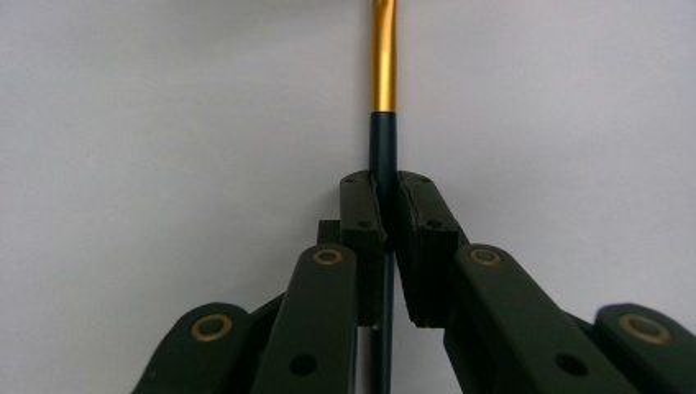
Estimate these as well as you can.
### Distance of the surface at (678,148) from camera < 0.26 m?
yep

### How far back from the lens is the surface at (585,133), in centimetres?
11.1 cm

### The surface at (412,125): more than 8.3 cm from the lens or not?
yep

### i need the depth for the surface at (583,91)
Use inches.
4.3 in

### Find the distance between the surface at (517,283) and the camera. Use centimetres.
6.4 cm

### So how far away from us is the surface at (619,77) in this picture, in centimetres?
11.1 cm

